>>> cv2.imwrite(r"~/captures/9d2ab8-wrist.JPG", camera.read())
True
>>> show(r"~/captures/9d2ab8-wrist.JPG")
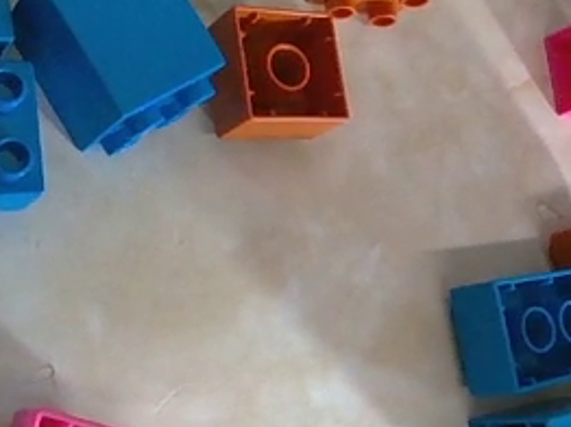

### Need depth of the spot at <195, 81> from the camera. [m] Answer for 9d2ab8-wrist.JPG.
It's 0.203 m away.

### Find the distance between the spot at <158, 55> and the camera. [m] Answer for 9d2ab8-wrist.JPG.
That's 0.197 m.

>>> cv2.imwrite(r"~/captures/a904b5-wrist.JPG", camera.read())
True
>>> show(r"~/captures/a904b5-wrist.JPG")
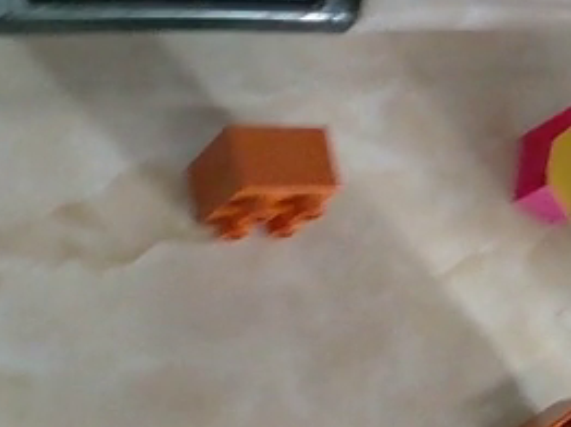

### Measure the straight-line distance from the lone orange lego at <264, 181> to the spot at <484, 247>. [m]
It's about 0.104 m.

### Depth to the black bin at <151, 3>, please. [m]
Roughly 0.229 m from the viewpoint.

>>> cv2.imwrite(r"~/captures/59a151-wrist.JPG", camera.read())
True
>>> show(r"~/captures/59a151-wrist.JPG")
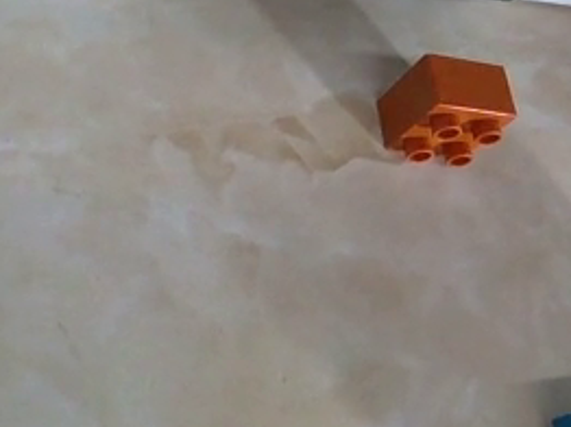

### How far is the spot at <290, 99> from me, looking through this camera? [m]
It's 0.278 m away.

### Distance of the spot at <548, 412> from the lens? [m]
0.271 m, roughly.

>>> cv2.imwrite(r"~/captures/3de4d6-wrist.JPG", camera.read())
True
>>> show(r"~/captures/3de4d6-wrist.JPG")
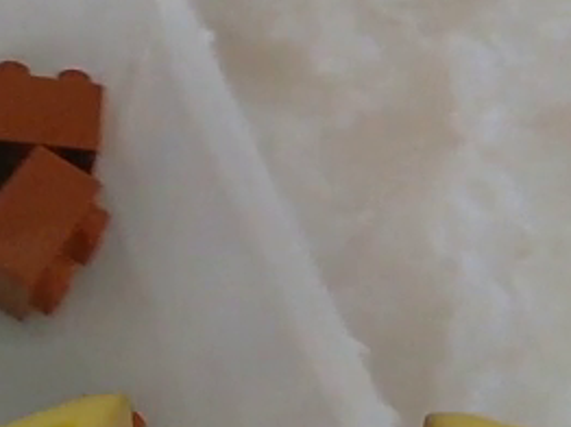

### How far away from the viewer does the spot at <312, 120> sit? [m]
Approximately 0.277 m.

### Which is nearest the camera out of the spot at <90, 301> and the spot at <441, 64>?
It looks like the spot at <90, 301> is nearer.

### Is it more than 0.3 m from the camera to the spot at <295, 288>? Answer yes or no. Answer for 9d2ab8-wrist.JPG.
No.

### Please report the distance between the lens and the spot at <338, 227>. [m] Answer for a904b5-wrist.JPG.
It's roughly 0.273 m from the lens.

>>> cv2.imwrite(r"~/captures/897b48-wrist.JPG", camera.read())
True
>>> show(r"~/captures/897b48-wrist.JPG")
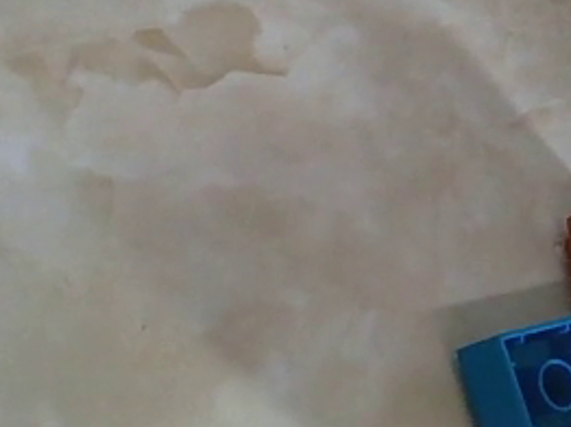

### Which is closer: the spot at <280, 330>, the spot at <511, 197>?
Going with the spot at <280, 330>.

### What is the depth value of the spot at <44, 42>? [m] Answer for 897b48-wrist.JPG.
I'd estimate 0.224 m.

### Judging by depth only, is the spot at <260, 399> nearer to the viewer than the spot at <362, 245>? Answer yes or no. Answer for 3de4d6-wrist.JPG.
Yes.

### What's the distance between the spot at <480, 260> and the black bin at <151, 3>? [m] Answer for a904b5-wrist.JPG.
Estimated: 0.142 m.

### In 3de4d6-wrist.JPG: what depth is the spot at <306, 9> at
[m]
It's 0.293 m away.

